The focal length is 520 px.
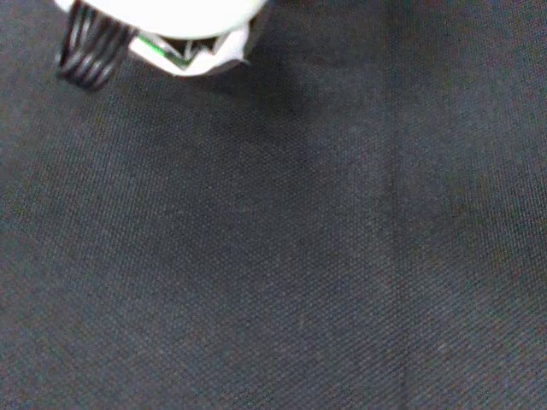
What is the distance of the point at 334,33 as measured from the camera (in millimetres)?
128

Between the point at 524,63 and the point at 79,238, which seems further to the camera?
the point at 524,63

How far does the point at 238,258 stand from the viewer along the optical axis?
0.323 ft

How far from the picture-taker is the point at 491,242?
104 millimetres

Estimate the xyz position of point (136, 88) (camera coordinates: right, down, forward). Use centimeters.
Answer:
(-3.1, -2.6, 11.5)

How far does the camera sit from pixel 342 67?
0.123 metres

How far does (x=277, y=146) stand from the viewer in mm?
111

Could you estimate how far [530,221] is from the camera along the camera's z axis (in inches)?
4.24

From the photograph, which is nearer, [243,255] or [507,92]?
[243,255]

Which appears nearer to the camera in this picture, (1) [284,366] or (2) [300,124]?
(1) [284,366]

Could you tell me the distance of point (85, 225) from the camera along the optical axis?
0.099m

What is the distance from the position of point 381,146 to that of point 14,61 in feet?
0.270

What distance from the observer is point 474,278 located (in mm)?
100

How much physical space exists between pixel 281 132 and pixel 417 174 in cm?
3.0

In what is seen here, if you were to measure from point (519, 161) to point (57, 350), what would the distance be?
3.89 inches

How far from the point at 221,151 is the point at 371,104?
0.036 metres

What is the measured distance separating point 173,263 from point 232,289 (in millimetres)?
12

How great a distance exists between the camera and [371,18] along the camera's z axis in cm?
13.1

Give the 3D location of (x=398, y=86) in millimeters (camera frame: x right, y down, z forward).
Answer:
(28, -28, 122)

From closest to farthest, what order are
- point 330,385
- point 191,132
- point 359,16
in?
1. point 330,385
2. point 191,132
3. point 359,16

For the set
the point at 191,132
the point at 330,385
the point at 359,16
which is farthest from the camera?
the point at 359,16

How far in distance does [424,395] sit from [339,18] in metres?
0.089

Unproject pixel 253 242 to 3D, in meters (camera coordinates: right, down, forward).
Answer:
(-0.004, 0.007, 0.100)
